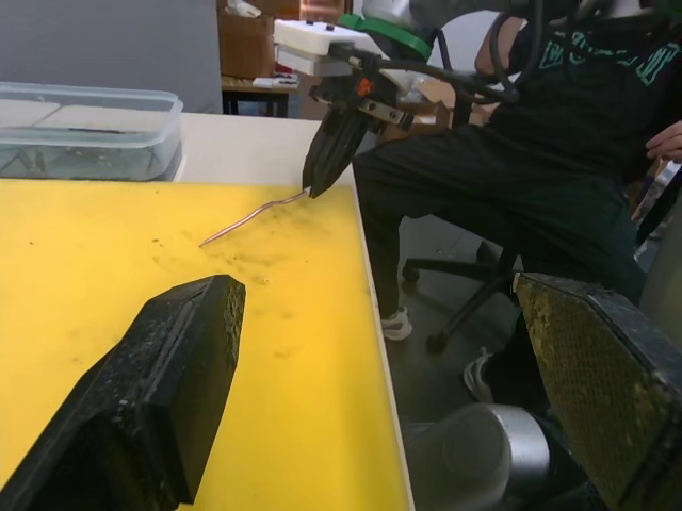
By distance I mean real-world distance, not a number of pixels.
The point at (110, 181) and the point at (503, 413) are 39.3 cm apart.
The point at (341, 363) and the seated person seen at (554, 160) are 89.6 cm apart.
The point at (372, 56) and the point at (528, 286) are 24.4 cm apart.
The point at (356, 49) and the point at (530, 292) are 24.2 cm apart.
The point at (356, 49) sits 28.6 cm from the camera.
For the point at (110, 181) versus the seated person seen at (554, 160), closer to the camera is the point at (110, 181).
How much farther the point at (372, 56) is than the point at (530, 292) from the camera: 19.8 cm.
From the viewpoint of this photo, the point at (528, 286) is 9.6 cm away.
